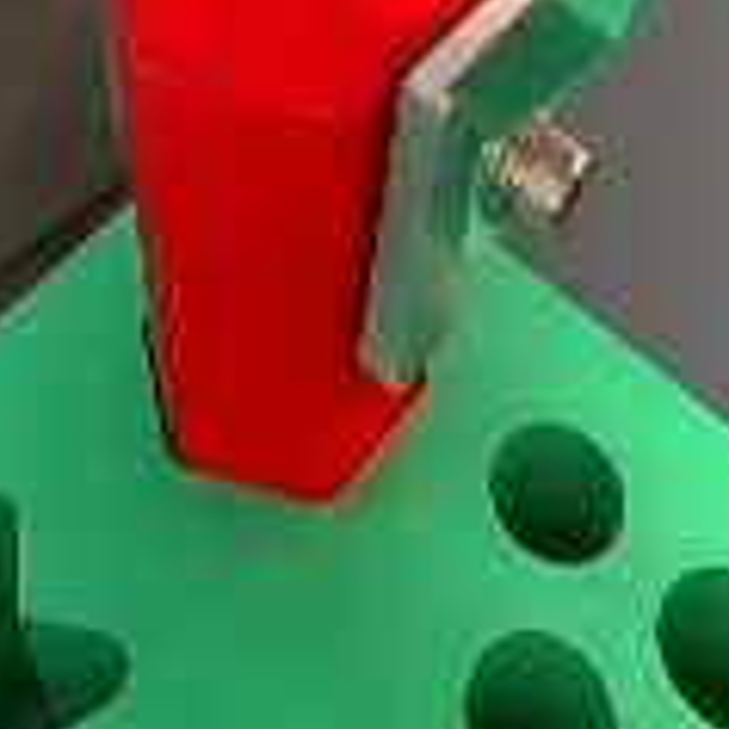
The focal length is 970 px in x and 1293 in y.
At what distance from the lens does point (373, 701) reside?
14.7 cm

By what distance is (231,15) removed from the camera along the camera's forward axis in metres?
0.118

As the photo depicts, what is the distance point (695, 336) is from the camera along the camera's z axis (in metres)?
0.256

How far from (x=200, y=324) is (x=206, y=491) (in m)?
0.035

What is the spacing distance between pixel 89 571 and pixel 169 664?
0.019m

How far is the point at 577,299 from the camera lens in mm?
260

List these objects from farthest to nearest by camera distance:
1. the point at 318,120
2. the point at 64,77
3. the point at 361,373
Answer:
the point at 64,77, the point at 361,373, the point at 318,120

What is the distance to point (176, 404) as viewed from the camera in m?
0.147

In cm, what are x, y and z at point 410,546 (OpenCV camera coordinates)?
(0.7, 2.2, 16.1)

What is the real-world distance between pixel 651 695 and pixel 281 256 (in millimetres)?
76

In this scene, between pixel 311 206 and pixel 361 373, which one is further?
pixel 361 373

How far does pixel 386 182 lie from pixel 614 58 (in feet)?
0.700

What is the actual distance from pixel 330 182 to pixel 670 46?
228mm

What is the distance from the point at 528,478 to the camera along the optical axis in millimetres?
184

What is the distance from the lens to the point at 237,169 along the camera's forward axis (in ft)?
0.386

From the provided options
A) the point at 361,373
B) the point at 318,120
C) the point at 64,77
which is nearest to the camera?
the point at 318,120

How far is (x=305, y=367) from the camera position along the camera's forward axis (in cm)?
13.8

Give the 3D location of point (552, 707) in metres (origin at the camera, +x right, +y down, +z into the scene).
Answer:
(0.030, 0.042, 0.163)

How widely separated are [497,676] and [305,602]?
0.032m

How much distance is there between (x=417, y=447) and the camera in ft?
0.560

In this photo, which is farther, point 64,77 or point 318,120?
point 64,77

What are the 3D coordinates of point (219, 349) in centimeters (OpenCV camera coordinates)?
(-2.1, -0.2, 13.8)
